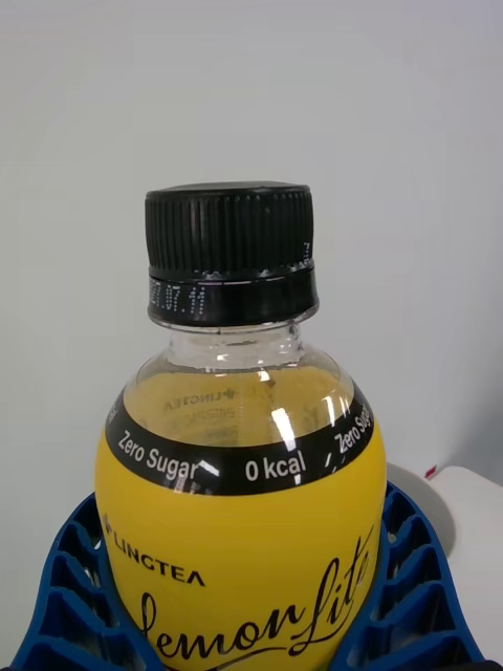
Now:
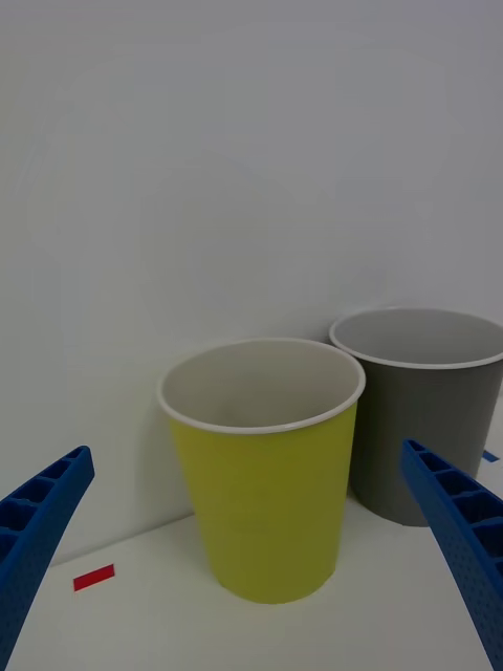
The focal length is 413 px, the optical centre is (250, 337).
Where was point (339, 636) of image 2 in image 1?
out of view
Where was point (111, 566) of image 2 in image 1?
out of view
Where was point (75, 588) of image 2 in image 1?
out of view
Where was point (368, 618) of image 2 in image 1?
out of view
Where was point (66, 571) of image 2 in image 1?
out of view
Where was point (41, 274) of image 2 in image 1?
out of view
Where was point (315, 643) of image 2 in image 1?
out of view
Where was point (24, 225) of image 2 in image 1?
out of view
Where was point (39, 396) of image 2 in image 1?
out of view
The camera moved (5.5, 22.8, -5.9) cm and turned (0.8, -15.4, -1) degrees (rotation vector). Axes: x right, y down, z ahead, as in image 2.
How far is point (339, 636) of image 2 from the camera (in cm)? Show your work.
In image 1: out of view, so can't triangulate
Depth by eye ≈ 38.5 cm
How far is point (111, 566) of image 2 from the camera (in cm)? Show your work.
In image 1: out of view, so can't triangulate
Depth by eye ≈ 47.9 cm
